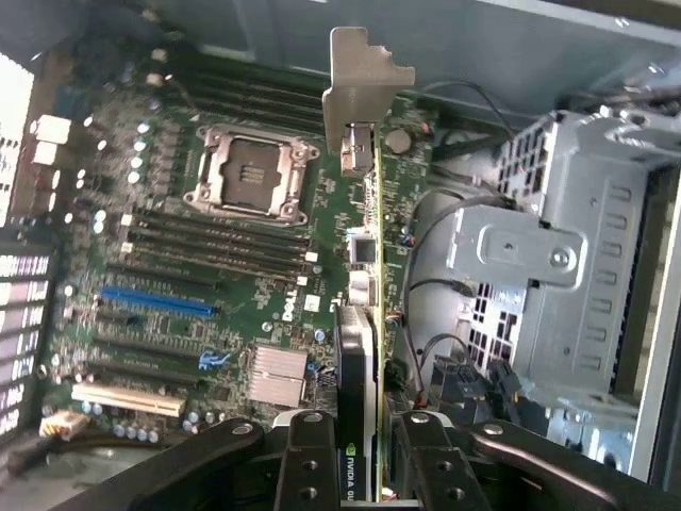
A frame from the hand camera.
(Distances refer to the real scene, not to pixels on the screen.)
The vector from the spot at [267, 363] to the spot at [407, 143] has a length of 8.4 inches.
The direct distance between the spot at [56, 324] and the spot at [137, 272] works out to 3.2 inches.
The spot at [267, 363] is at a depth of 13.4 inches.
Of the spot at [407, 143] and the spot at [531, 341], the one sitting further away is the spot at [407, 143].
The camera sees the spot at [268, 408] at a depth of 13.7 inches.
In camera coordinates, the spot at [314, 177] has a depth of 13.7 inches.
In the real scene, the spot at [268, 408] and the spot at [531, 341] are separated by 8.3 inches, point to point.
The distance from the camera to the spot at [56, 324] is 13.5 inches.
